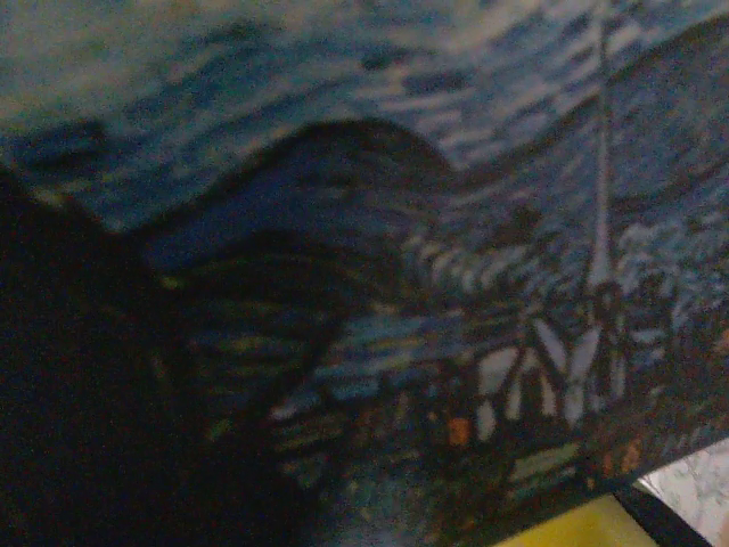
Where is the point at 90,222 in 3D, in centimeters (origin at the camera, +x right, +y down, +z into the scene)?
(-2.8, -0.5, 4.5)

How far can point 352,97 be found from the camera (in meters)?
0.047

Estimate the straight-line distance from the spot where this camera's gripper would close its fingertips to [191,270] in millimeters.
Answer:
63

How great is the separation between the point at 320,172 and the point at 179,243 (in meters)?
0.016

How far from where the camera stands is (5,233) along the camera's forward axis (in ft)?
0.146

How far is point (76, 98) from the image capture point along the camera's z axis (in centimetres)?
4.6

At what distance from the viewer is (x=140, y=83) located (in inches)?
1.83

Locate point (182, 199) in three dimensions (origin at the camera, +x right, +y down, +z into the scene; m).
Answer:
(-0.019, -0.008, 0.045)

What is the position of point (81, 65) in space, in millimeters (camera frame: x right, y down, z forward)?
(-30, -22, 46)

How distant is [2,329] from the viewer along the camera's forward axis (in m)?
0.043

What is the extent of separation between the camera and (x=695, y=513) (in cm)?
20.0

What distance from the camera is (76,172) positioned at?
0.045m

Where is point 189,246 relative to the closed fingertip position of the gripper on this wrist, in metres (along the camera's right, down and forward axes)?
(-0.020, -0.037, -0.049)

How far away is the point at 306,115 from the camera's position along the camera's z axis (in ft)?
0.153

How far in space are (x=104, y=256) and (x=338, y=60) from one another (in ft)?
0.104

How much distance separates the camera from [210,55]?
0.154 feet
